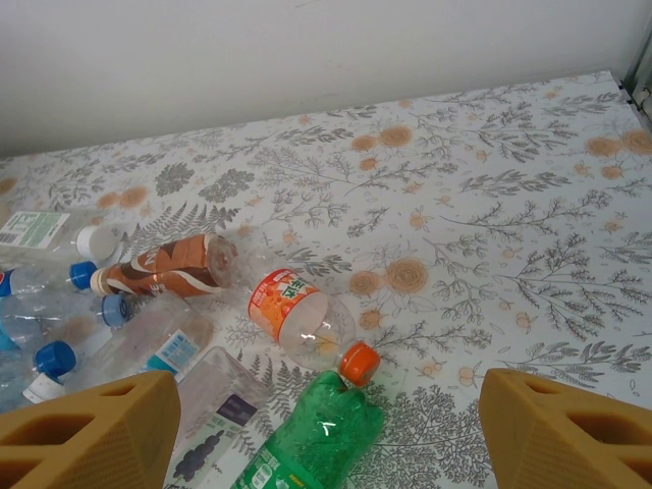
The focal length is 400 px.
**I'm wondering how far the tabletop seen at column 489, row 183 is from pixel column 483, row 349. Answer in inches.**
Roughly 7.3 inches in a straight line.

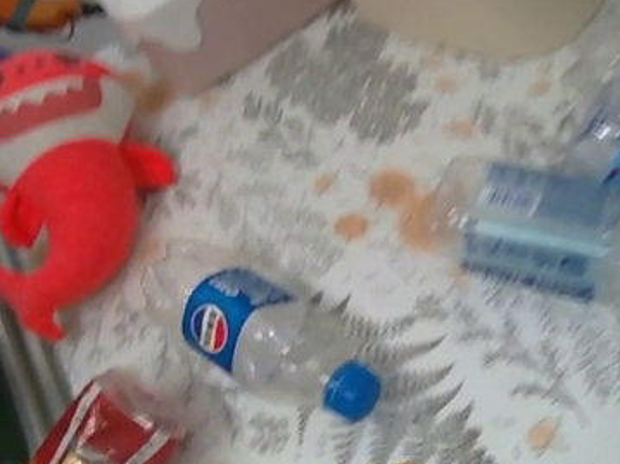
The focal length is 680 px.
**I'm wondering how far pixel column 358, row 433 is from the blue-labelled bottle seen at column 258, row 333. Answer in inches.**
Roughly 3.1 inches in a straight line.

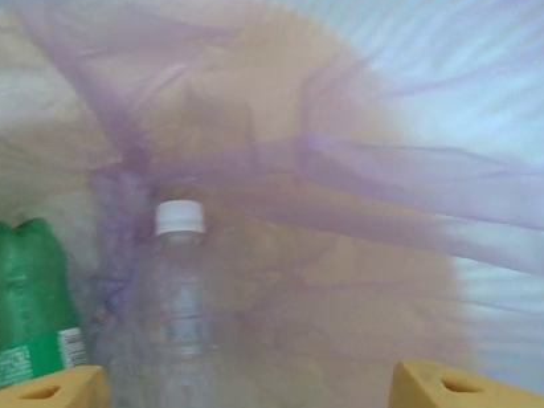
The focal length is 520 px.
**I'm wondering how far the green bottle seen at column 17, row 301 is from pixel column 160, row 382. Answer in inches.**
Roughly 3.7 inches in a straight line.

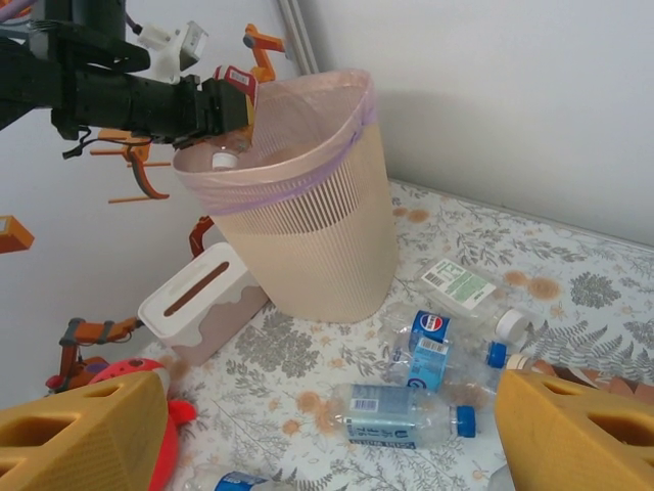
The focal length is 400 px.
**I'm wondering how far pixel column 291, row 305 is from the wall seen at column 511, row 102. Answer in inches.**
Roughly 18.2 inches in a straight line.

